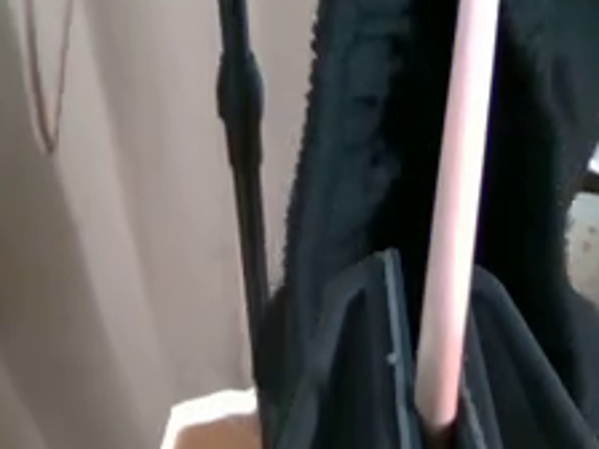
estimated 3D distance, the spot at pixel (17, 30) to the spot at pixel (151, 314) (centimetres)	40.0
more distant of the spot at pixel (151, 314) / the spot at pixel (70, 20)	spot at pixel (151, 314)
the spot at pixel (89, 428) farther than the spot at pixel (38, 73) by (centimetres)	28.5
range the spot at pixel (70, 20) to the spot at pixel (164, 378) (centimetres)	51.1
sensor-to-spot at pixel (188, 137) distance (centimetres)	94.8
